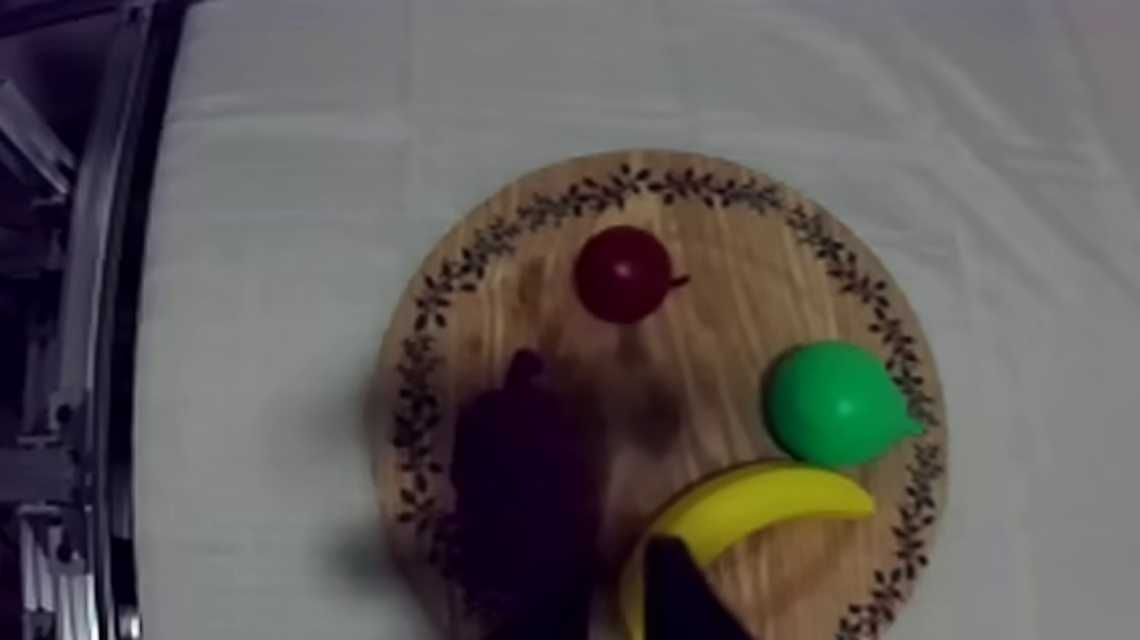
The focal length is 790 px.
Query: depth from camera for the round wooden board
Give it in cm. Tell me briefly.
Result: I'd say 42.5 cm.
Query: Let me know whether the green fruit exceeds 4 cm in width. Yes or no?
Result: Yes
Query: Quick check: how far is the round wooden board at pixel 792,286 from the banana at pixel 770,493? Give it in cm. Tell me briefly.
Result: That's roughly 12.4 cm.
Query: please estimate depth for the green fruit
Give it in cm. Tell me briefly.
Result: Somewhere near 36.1 cm.
